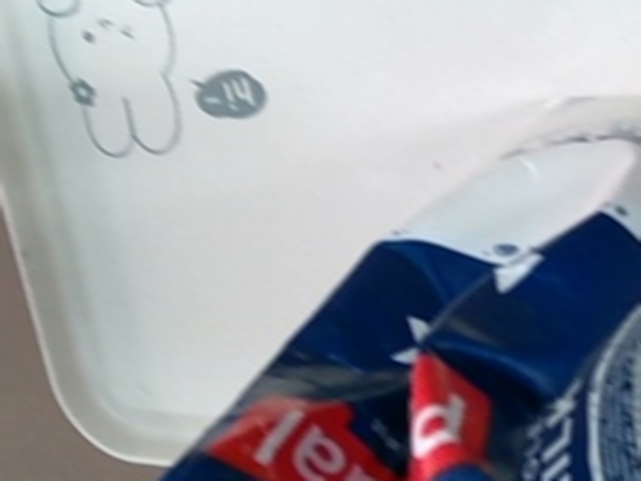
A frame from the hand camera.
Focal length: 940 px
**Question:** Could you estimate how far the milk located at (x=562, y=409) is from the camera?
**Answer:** Around 10.0 centimetres.

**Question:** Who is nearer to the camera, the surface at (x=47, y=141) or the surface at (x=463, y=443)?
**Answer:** The surface at (x=463, y=443).

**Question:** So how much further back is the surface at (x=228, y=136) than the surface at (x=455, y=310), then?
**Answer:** Around 22.3 centimetres.

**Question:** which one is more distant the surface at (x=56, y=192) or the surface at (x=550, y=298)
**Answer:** The surface at (x=56, y=192).

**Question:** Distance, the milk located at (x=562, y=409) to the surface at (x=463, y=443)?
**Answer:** Around 1.5 centimetres.

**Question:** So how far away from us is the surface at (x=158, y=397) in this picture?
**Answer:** Around 38.8 centimetres.

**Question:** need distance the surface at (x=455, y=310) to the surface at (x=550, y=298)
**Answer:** Around 1.2 centimetres.

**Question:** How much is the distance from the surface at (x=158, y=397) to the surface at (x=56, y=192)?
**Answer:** Around 8.9 centimetres.

